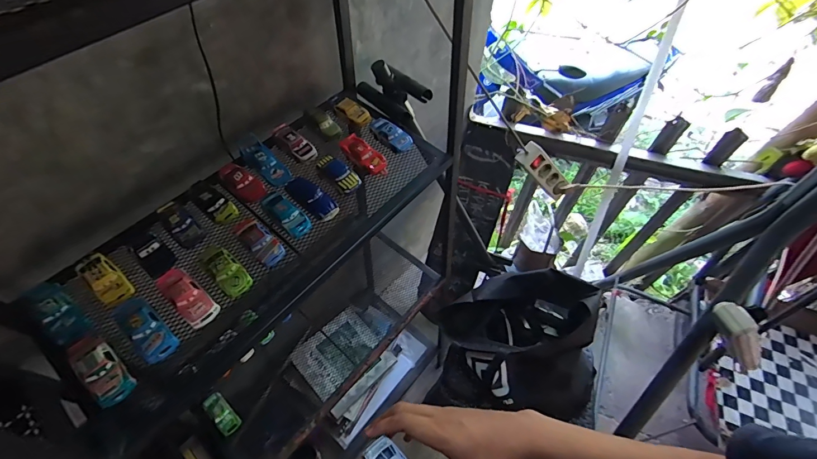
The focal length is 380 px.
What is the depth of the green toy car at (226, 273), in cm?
47.9
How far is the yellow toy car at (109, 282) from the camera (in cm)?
46.2
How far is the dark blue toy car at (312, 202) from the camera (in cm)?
54.8
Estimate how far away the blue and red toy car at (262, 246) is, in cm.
50.3
